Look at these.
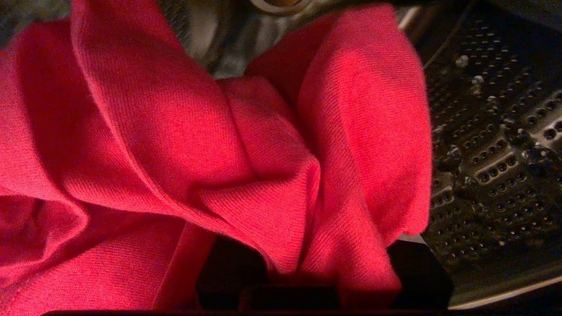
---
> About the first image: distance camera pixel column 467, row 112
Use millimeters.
366
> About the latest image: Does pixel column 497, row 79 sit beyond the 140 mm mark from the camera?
Yes
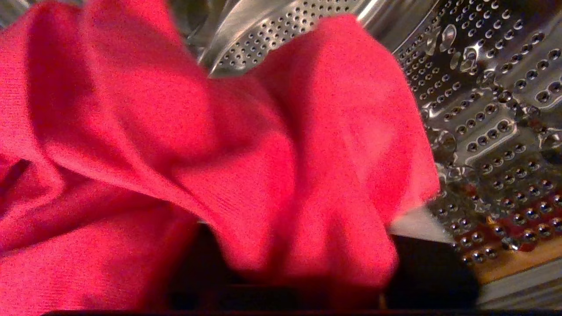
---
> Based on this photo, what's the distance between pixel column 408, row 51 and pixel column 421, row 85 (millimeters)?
56
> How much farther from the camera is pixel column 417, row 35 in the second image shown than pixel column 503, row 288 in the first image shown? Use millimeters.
141
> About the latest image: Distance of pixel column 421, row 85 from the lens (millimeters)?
355
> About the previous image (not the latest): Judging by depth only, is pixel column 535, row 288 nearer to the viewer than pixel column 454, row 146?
Yes
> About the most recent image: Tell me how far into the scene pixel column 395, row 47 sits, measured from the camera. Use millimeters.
390
